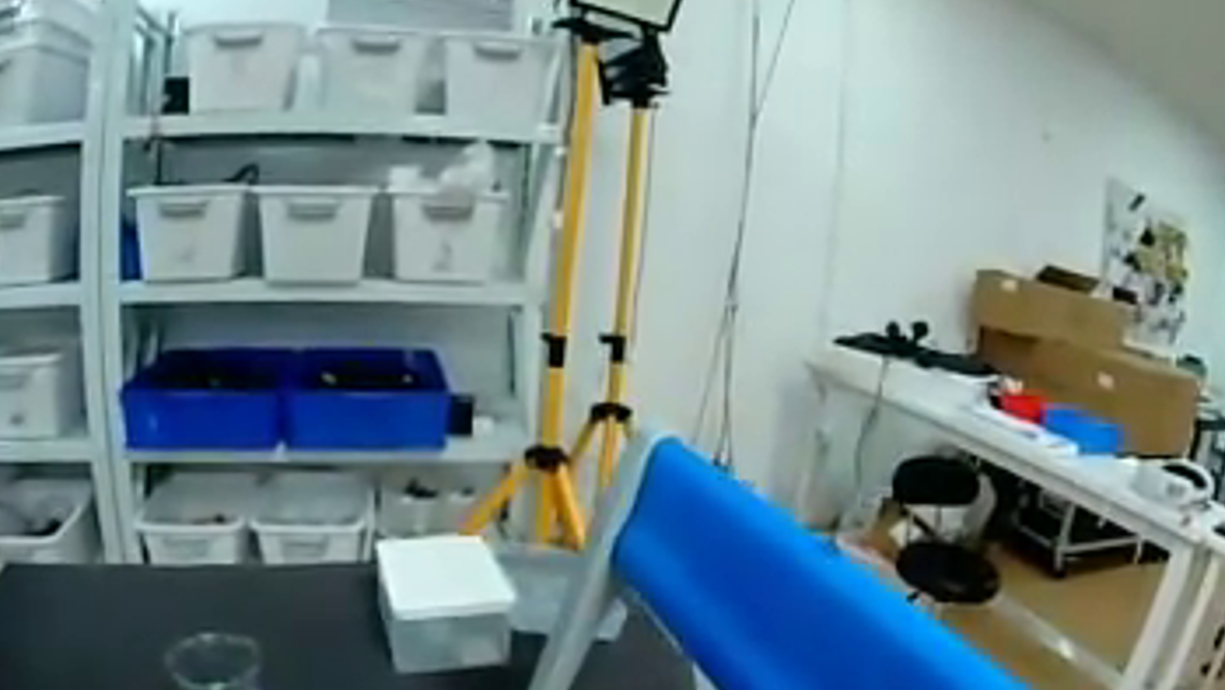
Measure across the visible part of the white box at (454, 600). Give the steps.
Physical size ≈ 11.0 cm
Endpoints: (384, 610), (516, 593)
Size in pixels = sqrt((516 - 384)^2 + (610 - 593)^2) = 133 px
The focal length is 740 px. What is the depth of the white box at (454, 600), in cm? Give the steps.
Depth = focal length * physical size / size in pixels = 740 * 11.0 / 133 = 61.2 cm
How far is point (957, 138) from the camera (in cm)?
263.8
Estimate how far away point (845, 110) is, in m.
2.490
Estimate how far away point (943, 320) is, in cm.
288.8
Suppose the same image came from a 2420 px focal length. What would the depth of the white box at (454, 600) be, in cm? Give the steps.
Depth = focal length * physical size / size in pixels = 2420 * 11.0 / 133 = 200.2 cm
